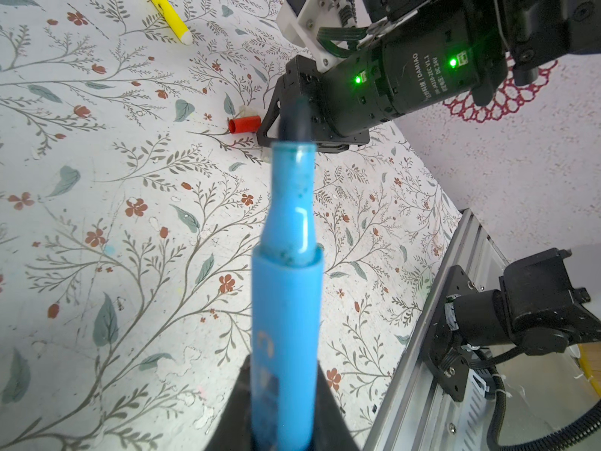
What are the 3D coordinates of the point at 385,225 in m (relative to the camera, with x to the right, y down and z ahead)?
(0.126, 0.000, 0.394)

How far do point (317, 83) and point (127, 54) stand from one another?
20.5 centimetres

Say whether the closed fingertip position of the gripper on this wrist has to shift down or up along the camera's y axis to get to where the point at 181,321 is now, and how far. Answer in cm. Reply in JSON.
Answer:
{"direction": "down", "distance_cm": 1.9}

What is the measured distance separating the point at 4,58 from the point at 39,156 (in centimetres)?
9.0

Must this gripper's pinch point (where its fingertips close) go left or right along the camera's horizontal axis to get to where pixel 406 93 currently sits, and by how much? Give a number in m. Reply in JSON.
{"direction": "right", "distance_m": 0.081}

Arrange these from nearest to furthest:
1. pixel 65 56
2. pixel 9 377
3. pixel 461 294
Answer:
pixel 9 377
pixel 65 56
pixel 461 294

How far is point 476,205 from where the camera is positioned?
0.597m

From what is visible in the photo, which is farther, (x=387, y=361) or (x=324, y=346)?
(x=387, y=361)

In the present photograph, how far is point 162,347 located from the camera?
0.578 ft

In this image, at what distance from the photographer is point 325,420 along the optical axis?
6.3 cm

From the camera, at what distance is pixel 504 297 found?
0.330 metres

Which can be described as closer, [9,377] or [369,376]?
[9,377]

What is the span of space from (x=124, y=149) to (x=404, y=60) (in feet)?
0.762

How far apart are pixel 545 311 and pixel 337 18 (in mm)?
338

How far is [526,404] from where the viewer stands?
410mm

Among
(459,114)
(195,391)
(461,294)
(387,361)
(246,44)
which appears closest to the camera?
(195,391)

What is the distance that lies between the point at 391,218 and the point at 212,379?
330 millimetres

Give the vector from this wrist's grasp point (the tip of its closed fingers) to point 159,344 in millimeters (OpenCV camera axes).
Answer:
(-94, 30, 82)

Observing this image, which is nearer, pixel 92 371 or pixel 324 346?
pixel 92 371

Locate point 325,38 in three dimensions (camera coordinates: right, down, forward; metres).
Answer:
(0.020, -0.148, 0.214)

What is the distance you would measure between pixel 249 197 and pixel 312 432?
229 mm

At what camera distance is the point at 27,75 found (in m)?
0.190

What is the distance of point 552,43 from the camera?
136 mm

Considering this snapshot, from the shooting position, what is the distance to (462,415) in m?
0.324

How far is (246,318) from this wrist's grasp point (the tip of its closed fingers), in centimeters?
13.3

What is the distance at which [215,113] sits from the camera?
0.947ft

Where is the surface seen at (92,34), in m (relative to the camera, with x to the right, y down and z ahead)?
(-0.209, -0.180, 0.237)
